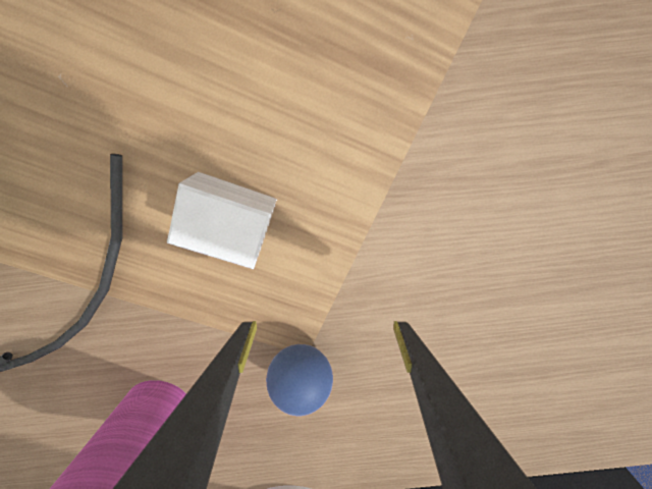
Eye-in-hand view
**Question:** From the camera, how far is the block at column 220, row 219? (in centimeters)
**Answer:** About 16 centimeters

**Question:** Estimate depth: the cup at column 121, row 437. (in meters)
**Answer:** About 0.19 meters

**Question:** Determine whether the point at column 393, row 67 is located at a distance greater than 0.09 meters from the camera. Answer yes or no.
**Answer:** Yes

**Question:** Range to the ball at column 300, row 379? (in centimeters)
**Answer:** About 20 centimeters

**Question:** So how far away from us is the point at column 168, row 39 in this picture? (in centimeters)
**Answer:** About 16 centimeters

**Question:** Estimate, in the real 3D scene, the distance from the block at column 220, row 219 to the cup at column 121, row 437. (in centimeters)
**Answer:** About 14 centimeters

